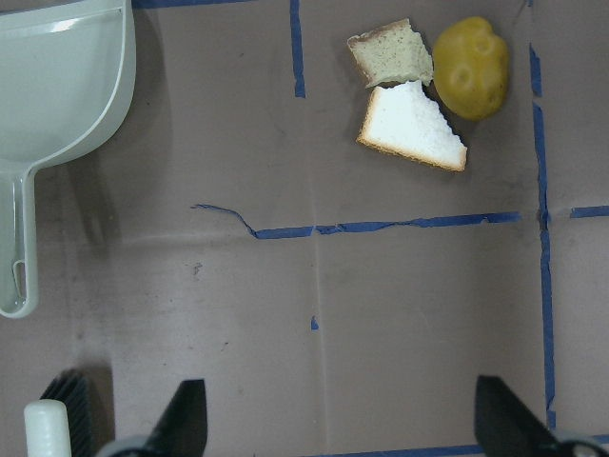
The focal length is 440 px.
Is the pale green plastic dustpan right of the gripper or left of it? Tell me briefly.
The pale green plastic dustpan? left.
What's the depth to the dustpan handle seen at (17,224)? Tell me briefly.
380 mm from the camera.
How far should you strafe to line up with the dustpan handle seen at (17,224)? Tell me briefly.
Roughly 261 mm to the left.
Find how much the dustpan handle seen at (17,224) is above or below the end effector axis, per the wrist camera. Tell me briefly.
37 mm up in the tool frame.
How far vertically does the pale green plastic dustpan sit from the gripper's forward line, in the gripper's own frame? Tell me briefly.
Moving 199 mm up aligns it.
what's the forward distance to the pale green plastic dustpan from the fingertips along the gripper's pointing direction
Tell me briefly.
Something like 302 mm.
